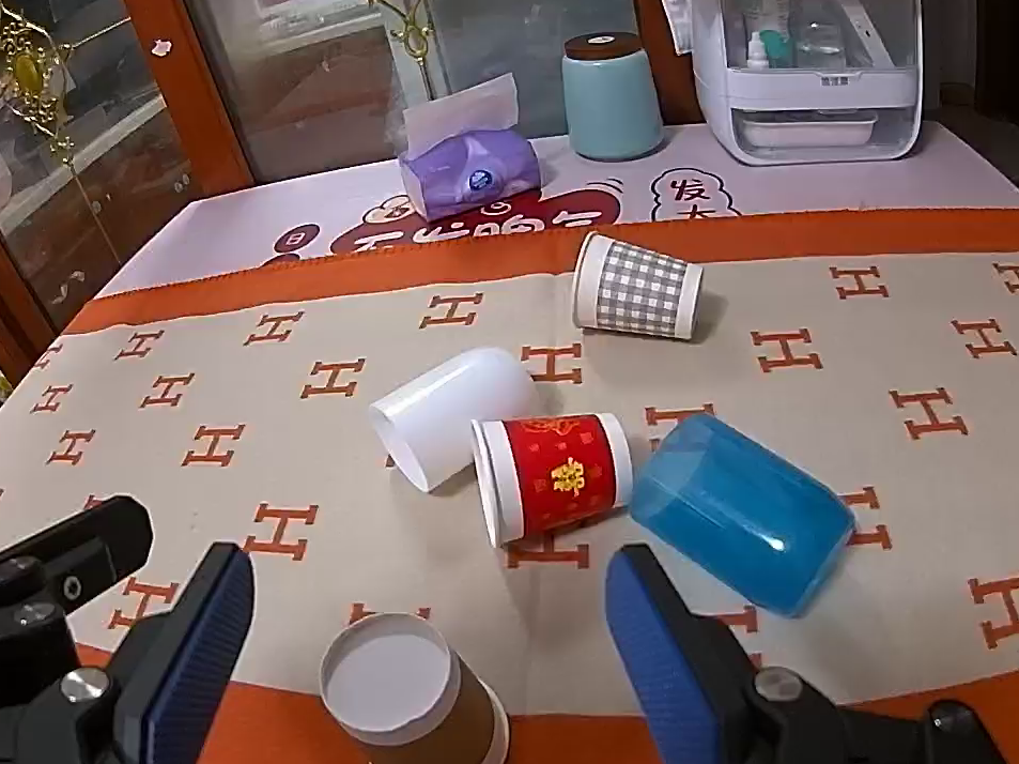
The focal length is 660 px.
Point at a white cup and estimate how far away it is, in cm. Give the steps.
Pixel: (423, 419)
Edge pixels: (389, 454), (524, 369)
Span in pixels = √((524 − 389)² + (454 − 369)²) = 160 px
Physical span ≈ 9.9 cm
Depth = focal length × physical span ÷ span in pixels = 660 × 9.9 ÷ 160 = 40.8 cm
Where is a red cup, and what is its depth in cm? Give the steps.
Pixel: (547, 473)
Edge pixels: (546, 418), (563, 526)
Span in pixels = √((563 − 546)² + (526 − 418)²) = 109 px
Physical span ≈ 5.7 cm
Depth = focal length × physical span ÷ span in pixels = 660 × 5.7 ÷ 109 = 34.5 cm
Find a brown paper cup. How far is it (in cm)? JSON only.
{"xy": [429, 729], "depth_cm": 21.8}
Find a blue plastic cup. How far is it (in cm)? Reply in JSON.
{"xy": [726, 502], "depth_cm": 28.2}
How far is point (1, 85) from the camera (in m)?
0.92
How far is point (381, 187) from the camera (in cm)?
79.3
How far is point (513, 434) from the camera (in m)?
0.33
